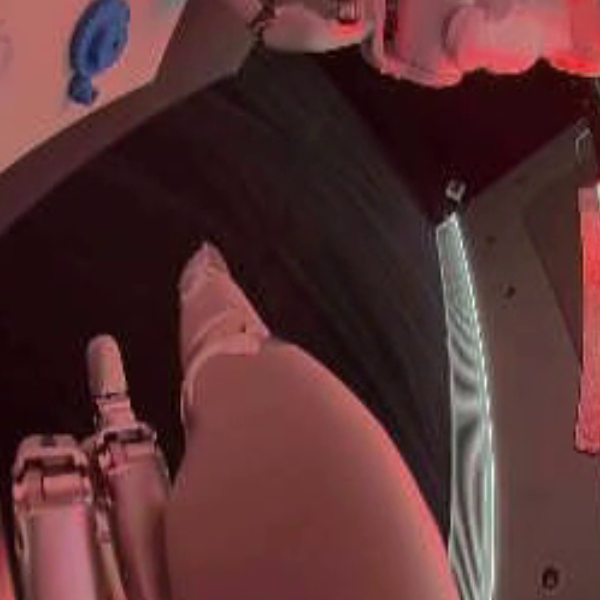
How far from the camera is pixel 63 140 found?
0.27m

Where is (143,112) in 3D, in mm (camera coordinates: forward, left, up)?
(417, 205, 229)

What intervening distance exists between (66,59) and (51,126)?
58mm

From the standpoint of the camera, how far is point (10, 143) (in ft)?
0.59

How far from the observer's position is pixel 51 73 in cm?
18.6

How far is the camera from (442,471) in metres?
1.43

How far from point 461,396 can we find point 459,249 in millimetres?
1197

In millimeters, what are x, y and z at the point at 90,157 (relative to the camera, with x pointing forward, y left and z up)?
(345, 246, 159)

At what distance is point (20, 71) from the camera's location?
151 mm

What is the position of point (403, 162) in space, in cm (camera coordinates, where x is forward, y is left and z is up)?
(289.3, -94.2, 98.5)

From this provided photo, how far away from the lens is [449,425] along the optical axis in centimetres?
165.2

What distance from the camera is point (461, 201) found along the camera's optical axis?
2907 millimetres

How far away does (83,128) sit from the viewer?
289 mm

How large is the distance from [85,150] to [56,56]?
0.538 feet

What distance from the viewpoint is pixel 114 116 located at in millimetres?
344
